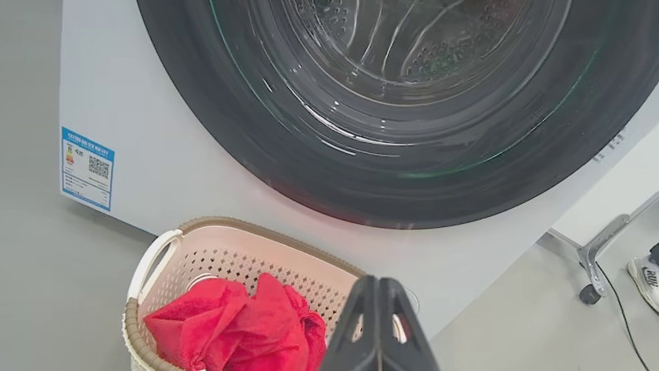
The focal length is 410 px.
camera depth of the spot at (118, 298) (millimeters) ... 502
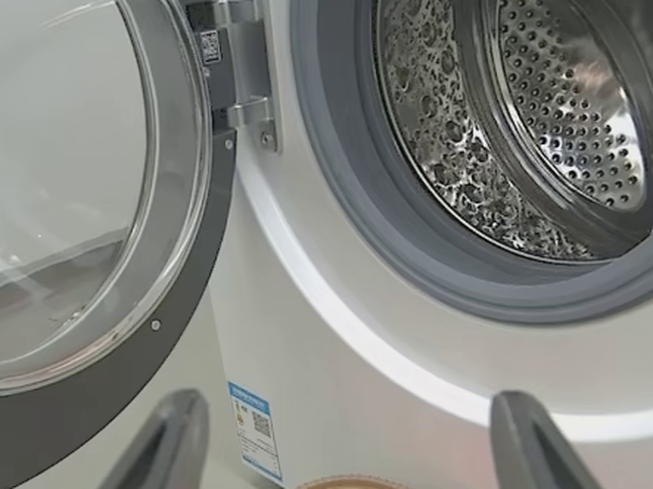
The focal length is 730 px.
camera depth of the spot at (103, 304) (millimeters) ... 458
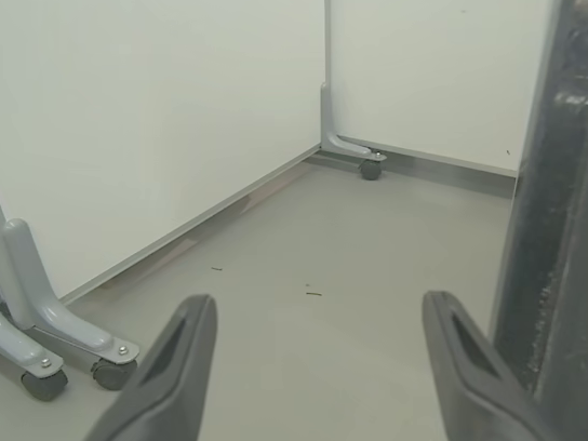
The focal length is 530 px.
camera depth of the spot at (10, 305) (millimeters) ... 748
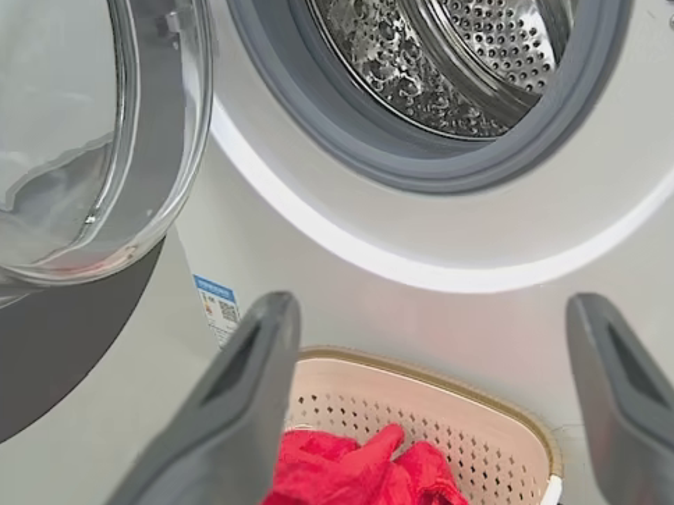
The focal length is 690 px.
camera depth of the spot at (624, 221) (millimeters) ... 438
